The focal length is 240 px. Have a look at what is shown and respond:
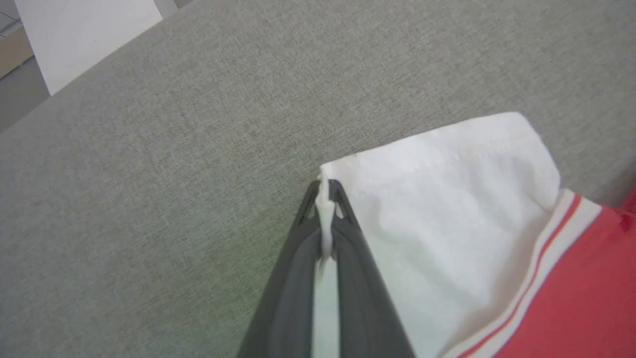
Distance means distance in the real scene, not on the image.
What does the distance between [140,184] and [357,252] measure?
0.114 m

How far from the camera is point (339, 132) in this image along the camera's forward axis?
0.115 m

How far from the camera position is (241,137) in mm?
118

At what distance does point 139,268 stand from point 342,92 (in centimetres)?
13.0

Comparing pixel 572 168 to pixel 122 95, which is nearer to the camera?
pixel 572 168

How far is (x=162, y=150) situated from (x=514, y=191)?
0.171 meters

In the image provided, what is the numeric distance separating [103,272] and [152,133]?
0.241 feet

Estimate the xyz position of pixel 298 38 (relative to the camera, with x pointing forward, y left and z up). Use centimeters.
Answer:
(12.4, 0.9, 6.8)

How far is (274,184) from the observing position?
0.375 feet

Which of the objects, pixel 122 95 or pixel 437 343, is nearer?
pixel 437 343

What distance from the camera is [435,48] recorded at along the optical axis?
11.8 centimetres

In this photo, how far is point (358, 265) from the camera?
0.066 m

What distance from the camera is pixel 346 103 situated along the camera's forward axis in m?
0.117

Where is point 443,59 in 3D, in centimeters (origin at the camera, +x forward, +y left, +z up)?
(11.7, -6.2, 5.4)

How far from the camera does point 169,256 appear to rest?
114 mm

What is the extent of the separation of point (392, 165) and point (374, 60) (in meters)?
0.053

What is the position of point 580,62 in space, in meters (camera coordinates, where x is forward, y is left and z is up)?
(0.113, -0.131, 0.053)

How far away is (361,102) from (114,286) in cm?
15.1

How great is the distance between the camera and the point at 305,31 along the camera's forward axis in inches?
4.88

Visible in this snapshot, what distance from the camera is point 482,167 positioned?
11.0cm
